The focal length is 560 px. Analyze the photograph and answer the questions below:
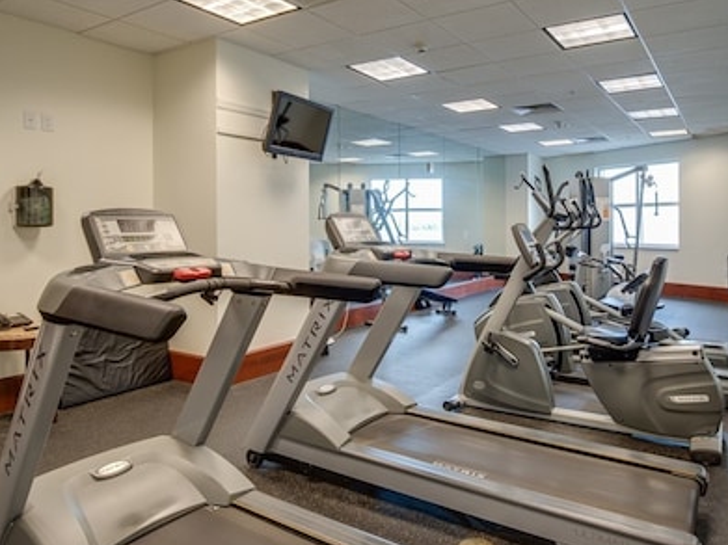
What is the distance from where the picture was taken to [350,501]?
2.79 metres

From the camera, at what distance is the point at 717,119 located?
777 cm

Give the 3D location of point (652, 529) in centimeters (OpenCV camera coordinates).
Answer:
(110, 97, 215)

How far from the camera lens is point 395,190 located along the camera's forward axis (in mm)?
8665

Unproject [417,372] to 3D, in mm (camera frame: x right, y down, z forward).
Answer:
(509, 908, 5188)

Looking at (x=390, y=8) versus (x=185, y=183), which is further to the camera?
(x=185, y=183)

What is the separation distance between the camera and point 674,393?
10.4ft

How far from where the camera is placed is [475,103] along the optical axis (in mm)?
6797

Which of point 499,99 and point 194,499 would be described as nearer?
point 194,499

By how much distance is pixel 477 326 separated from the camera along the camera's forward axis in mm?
4411

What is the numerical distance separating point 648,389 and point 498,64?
3292 millimetres

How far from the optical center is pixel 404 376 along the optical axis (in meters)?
5.08

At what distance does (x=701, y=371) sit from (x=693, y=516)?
1123 millimetres

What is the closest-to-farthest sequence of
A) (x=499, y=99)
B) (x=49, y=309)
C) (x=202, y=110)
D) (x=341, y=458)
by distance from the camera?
(x=49, y=309) → (x=341, y=458) → (x=202, y=110) → (x=499, y=99)

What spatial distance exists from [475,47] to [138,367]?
12.7ft

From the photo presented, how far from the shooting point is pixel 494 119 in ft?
25.6

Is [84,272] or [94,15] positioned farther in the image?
[94,15]

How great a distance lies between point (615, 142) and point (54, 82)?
914 centimetres

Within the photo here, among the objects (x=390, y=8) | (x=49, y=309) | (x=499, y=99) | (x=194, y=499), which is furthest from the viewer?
(x=499, y=99)

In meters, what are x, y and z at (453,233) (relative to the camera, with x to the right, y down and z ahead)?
(1.69, -0.75, 10.34)

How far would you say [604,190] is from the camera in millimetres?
7831

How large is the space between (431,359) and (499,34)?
3.10 m

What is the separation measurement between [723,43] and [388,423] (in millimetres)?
4144
